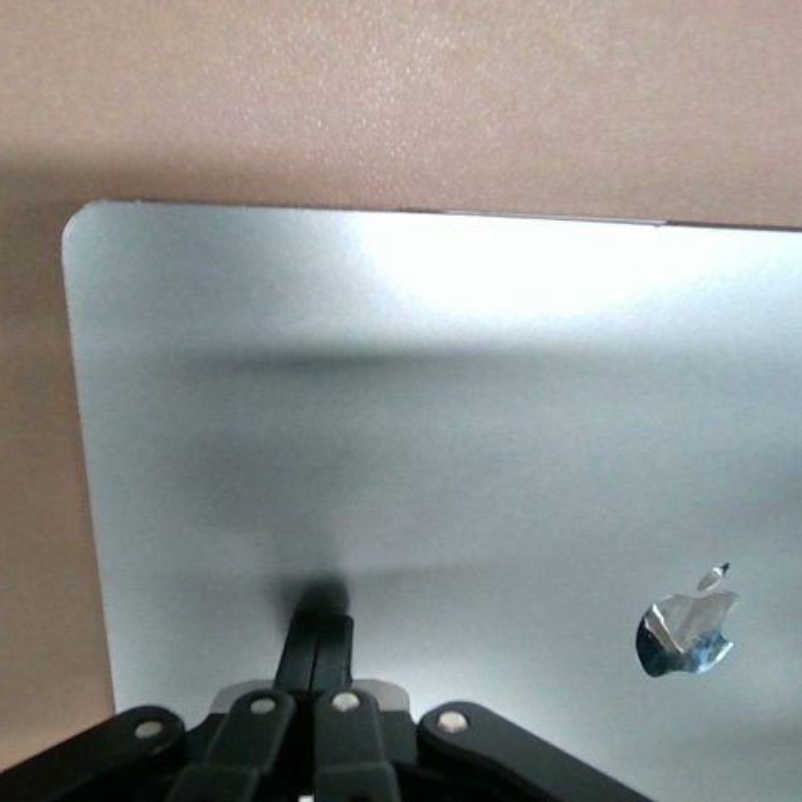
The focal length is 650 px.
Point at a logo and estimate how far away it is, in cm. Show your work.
Pixel: (689, 624)
Endpoints: (640, 661), (732, 606)
Size in pixels = √((732 − 640)² + (661 − 606)²) = 107 px
Physical size ≈ 3.2 cm
Depth = focal length × physical size ÷ size in pixels = 650 × 3.2 ÷ 107 = 19.4 cm
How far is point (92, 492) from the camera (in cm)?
14.4
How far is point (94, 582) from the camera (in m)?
0.160
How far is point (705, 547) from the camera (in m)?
0.180
